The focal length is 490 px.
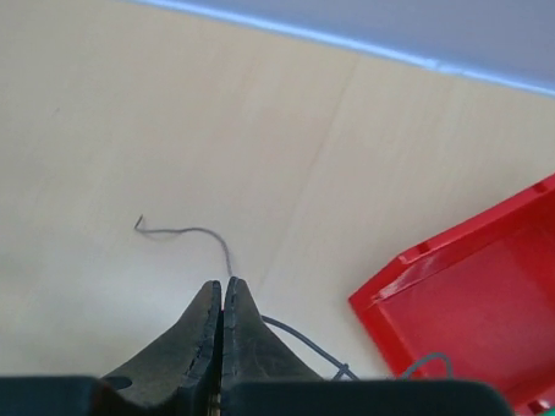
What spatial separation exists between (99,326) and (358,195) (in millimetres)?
253

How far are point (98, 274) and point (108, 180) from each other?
0.095 meters

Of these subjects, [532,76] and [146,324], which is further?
[532,76]

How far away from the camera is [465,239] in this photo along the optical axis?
1.093 ft

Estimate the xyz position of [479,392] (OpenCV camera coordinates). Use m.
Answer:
(0.014, 0.013, 0.034)

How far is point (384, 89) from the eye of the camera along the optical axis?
468 mm

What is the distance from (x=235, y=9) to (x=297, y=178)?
21.0cm

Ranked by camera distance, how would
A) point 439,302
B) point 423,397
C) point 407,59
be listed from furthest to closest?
point 407,59, point 439,302, point 423,397

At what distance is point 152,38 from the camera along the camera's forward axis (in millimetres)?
527

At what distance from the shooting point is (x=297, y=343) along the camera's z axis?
385mm

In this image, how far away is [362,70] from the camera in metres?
0.480

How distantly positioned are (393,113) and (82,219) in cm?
30.8

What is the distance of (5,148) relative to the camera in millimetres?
491

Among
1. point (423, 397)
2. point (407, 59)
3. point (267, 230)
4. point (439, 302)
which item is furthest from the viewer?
point (407, 59)

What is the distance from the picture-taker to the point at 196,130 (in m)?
0.474

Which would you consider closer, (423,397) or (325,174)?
(423,397)

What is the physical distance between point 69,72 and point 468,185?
424 mm

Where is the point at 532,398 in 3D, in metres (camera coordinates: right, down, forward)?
(0.148, 0.111, 0.284)

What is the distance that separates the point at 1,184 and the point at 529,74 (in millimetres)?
515

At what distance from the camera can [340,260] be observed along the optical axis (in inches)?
16.06

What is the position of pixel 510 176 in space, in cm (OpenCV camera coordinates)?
(19.6, -2.6, 42.2)

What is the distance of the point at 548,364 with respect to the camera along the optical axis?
357mm

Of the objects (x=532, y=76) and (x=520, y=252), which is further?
(x=532, y=76)
